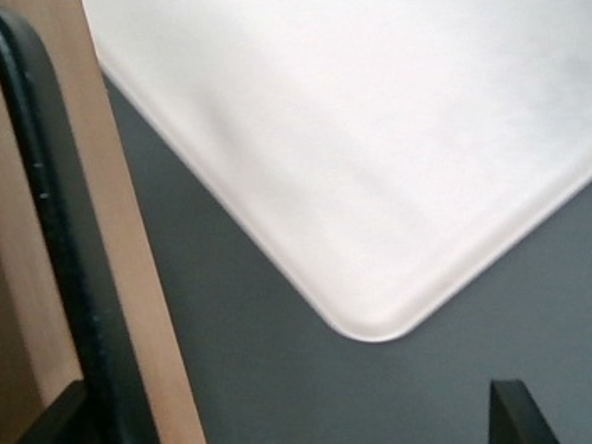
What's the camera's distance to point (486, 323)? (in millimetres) Its depth is about 407mm.
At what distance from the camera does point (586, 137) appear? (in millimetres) Its depth is about 374mm.
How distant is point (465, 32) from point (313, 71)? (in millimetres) ~95mm
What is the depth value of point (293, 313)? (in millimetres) Roughly 432mm.
